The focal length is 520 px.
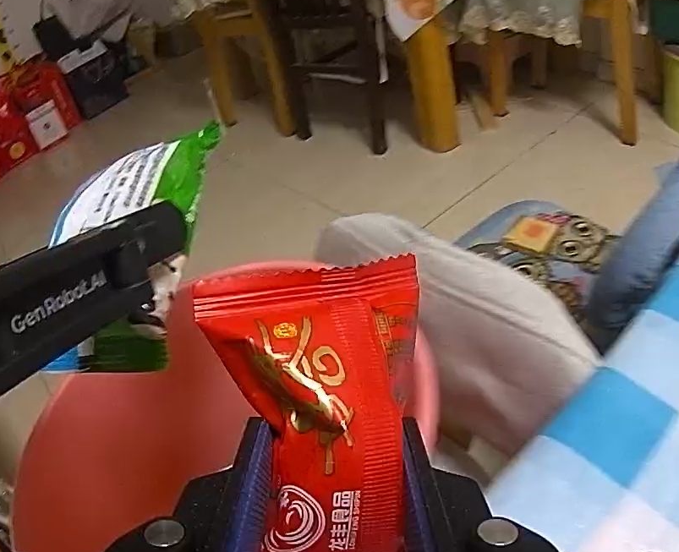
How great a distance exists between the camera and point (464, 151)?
136.6cm

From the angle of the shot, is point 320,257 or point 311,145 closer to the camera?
point 320,257

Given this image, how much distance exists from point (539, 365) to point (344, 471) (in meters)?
0.208

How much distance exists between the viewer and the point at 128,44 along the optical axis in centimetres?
284.3

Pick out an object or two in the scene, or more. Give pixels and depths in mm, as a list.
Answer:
- red snack wrapper (327, 404): 107 mm
- grey seat (496, 328): 297 mm
- snack bag (141, 201): 167 mm
- pink bin (82, 472): 256 mm

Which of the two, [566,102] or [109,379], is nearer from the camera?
[109,379]

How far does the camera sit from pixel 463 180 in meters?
1.255

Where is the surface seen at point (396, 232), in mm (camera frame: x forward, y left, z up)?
(356, -39, 30)

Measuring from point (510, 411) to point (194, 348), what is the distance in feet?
0.641

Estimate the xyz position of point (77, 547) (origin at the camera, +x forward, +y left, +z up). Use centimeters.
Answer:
(22.4, 14.0, -14.3)

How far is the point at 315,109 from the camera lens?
1805 mm

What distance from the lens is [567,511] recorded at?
0.656 feet

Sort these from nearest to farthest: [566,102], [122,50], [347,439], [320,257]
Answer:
[347,439] → [320,257] → [566,102] → [122,50]

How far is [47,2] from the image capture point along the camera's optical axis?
93.27 inches

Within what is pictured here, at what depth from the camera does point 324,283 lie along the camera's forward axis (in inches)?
4.55

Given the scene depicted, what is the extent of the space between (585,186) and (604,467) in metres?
1.088

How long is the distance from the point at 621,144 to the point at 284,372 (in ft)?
4.741

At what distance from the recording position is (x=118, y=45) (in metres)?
2.727
